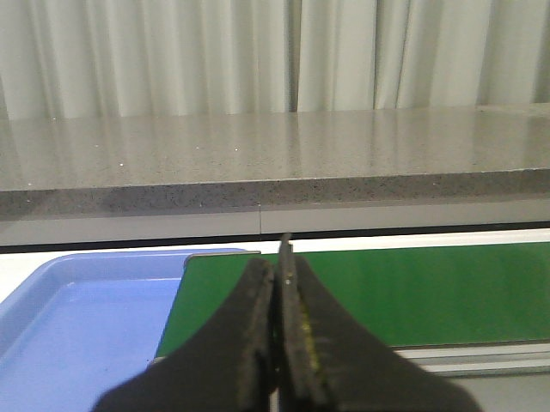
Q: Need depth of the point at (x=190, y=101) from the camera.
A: 47.2 in.
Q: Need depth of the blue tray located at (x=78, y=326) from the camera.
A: 17.6 in.
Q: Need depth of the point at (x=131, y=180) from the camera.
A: 24.3 in.
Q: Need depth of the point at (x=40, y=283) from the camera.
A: 19.3 in.
